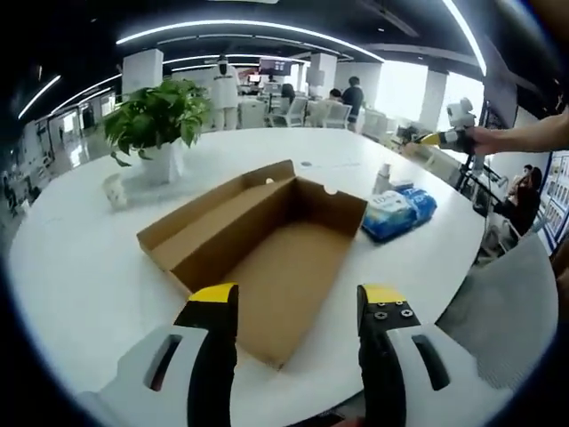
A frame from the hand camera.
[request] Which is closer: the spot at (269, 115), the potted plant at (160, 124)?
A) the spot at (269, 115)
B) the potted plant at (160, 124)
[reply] B
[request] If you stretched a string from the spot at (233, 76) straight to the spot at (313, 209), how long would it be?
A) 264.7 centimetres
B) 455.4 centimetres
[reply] A
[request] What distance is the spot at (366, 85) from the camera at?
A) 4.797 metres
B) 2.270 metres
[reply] A
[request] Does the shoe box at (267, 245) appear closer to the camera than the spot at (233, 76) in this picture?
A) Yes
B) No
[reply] A
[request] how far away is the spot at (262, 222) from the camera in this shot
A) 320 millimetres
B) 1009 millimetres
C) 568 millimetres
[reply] A
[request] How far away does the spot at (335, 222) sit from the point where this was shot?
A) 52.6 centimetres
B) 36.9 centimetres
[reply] B
